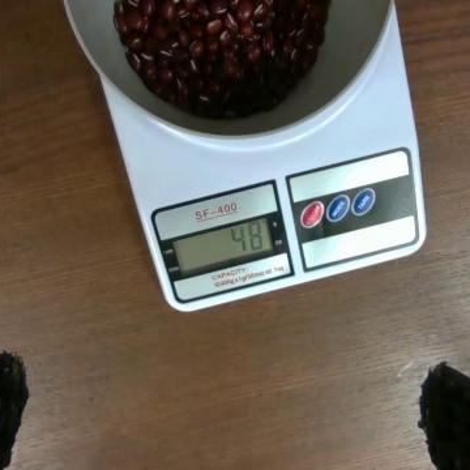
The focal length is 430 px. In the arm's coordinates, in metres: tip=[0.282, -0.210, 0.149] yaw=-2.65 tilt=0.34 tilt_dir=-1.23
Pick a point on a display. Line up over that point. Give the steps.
Display: pixel (238, 242)
Spot straight below the gripper: (216, 266)
Offset right in the picture ≈ 0.012 m
Offset up in the picture ≈ 0.014 m
Picture right, in the arm's axes = (cos(yaw), sin(yaw)) = (cos(-2.65), sin(-2.65)) = (-0.882, -0.472)
Picture up, in the arm's axes = (-sin(yaw), cos(yaw)) = (0.472, -0.882)
Move = offset right × picture right + offset up × picture up = 0.012 × (-0.882, -0.472) + 0.014 × (0.472, -0.882) = (-0.004, -0.018) m
New position = tip + move = (0.282, -0.210) + (-0.004, -0.018) = (0.278, -0.228) m
Distance to move = √((-0.004)² + (-0.018)²) = 0.018 m
Lined up to begin with (within 0.02 m)? 0.018 < 0.02, so yes
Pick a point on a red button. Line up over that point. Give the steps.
Red button: pixel (313, 213)
Spot straight below the gripper: (216, 266)
Offset right in the picture ≈ 0.052 m
Offset up in the picture ≈ 0.030 m
Picture right, in the arm's axes = (cos(yaw), sin(yaw)) = (cos(-2.65), sin(-2.65)) = (-0.882, -0.472)
Picture up, in the arm's axes = (-sin(yaw), cos(yaw)) = (0.472, -0.882)
Move = offset right × picture right + offset up × picture up = 0.052 × (-0.882, -0.472) + 0.030 × (0.472, -0.882) = (-0.032, -0.051) m
New position = tip + move = (0.282, -0.210) + (-0.032, -0.051) = (0.250, -0.261) m
Distance to move = √((-0.032)² + (-0.051)²) = 0.060 m
Lined up to begin with (within 0.02 m)? 0.060 ≥ 0.02, so no
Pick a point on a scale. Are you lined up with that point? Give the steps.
Scale: pixel (281, 208)
Spot straight below the gripper: (216, 266)
Offset right in the picture ≈ 0.034 m
Offset up in the picture ≈ 0.033 m
Picture right, in the arm's axes = (cos(yaw), sin(yaw)) = (cos(-2.65), sin(-2.65)) = (-0.882, -0.472)
Picture up, in the arm's axes = (-sin(yaw), cos(yaw)) = (0.472, -0.882)
Move = offset right × picture right + offset up × picture up = 0.034 × (-0.882, -0.472) + 0.033 × (0.472, -0.882) = (-0.014, -0.045) m
New position = tip + move = (0.282, -0.210) + (-0.014, -0.045) = (0.268, -0.255) m
Distance to move = √((-0.014)² + (-0.045)²) = 0.047 m
Lined up (within 0.02 m)? 0.047 ≥ 0.02, so no
